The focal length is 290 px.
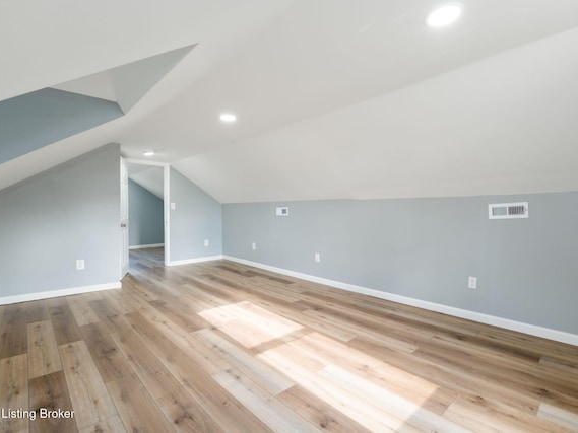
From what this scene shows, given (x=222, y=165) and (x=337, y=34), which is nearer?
(x=337, y=34)

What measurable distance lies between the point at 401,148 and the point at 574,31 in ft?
4.21

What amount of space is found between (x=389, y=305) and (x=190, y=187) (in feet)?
13.9

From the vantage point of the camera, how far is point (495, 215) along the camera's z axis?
2.62 metres

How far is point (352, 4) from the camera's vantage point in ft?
4.07

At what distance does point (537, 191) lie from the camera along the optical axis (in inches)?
94.4

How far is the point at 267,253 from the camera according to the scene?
16.7ft

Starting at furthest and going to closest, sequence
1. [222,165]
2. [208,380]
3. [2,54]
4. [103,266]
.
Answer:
[222,165] > [103,266] > [208,380] > [2,54]

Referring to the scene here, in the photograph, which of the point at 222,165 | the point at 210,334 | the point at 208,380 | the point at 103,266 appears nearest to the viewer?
the point at 208,380

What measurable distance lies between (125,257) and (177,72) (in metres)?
3.98

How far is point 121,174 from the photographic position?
4202mm

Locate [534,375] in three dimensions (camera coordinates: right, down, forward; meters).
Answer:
(1.57, 1.02, 1.87)

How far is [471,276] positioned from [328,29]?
2.52m

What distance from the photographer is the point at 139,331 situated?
2.54m

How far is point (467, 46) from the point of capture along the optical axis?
157cm

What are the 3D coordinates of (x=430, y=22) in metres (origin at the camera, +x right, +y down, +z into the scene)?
(0.67, -0.92, 1.38)

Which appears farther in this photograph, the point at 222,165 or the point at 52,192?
the point at 222,165

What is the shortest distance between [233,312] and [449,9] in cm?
288

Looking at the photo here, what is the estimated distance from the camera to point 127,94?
85.0 inches

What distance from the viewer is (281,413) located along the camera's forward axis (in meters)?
1.52

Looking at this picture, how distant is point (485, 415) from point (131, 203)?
26.2 ft

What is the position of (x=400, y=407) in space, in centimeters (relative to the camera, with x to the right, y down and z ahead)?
(60, 103, 157)

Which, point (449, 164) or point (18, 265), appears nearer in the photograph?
point (449, 164)
